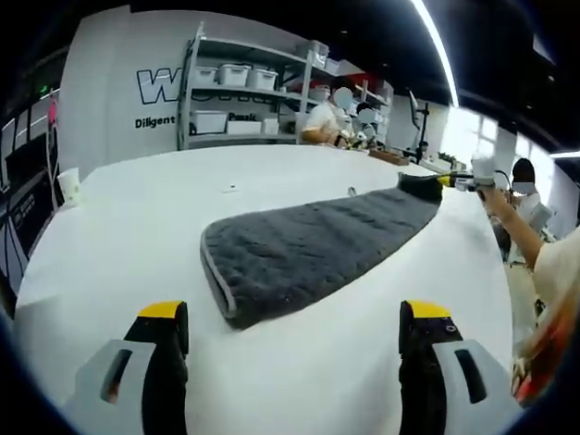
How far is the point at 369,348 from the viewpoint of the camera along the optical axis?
5.08 inches

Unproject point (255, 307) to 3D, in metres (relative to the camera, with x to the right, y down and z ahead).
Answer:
(-0.028, 0.074, 0.148)

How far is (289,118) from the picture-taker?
2.91m

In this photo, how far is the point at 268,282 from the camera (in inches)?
6.96

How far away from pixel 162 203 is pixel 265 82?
2.21 metres

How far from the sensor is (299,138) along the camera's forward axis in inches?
68.54

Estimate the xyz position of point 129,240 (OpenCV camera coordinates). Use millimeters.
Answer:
(-228, 32, 209)

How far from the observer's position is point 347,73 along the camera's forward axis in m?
3.48

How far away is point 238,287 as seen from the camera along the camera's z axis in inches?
6.29

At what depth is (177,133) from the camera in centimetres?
203.3

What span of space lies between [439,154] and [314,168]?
402.5cm

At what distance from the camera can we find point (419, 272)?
8.75 inches

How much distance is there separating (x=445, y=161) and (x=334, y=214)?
3841 mm

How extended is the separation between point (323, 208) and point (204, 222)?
0.20 metres

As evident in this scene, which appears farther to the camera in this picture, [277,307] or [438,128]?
[438,128]

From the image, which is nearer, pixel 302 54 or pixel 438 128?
pixel 302 54

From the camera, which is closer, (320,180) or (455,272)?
(455,272)

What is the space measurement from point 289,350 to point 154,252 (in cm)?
19.5

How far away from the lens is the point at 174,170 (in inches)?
19.96

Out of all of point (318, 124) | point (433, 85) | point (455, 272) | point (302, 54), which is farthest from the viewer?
point (433, 85)

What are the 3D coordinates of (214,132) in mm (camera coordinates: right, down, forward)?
(-901, -1001, 2046)

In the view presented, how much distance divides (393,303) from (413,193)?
49.4 centimetres

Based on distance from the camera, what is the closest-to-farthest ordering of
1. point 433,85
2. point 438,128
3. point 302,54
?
point 302,54, point 433,85, point 438,128
